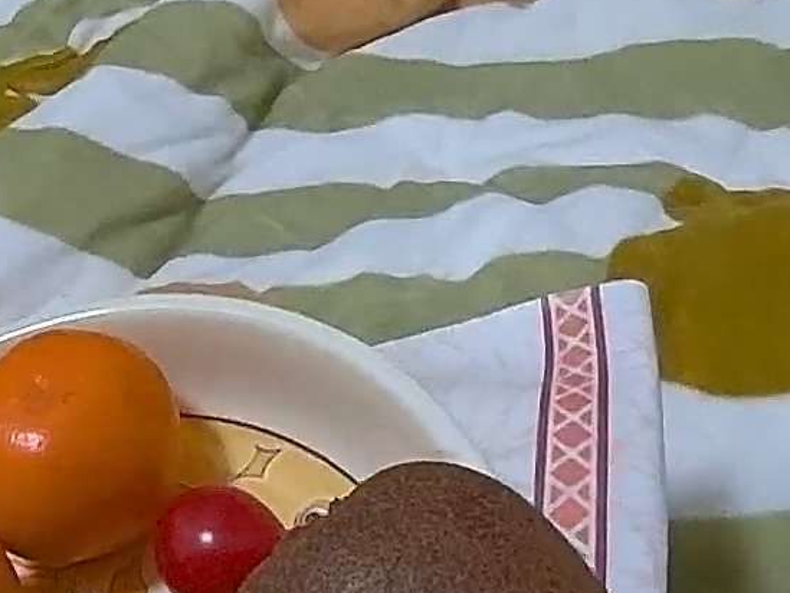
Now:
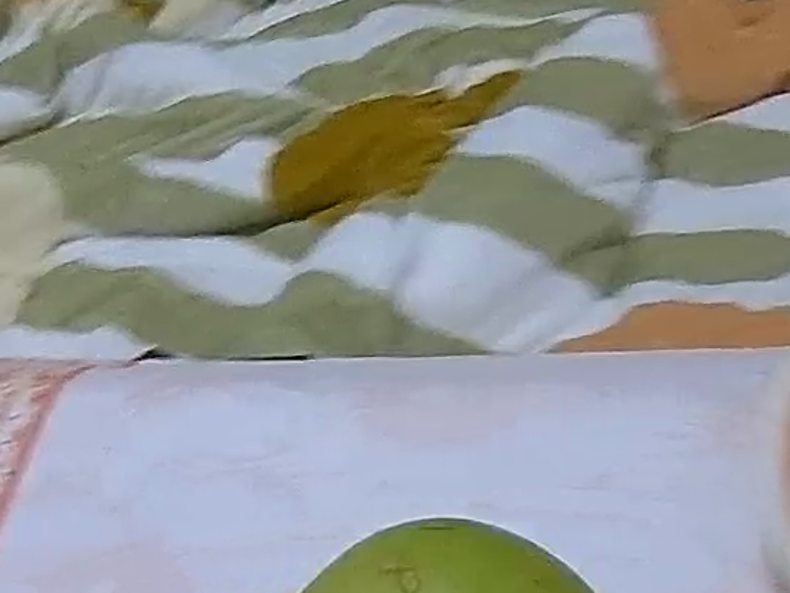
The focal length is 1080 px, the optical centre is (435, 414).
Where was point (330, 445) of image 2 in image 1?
out of view
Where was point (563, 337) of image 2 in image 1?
hidden
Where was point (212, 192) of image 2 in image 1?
out of view
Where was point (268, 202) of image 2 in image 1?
out of view
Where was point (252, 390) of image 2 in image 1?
out of view
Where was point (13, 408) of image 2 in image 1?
out of view
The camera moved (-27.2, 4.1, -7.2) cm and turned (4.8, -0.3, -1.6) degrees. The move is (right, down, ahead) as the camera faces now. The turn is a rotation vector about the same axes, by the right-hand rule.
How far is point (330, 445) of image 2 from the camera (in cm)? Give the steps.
Same point in image 1: out of view, so can't triangulate
Depth by eye ≈ 36.3 cm
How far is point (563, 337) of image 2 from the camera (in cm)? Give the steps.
Same point in image 1: hidden, so can't triangulate
Depth by eye ≈ 65.2 cm
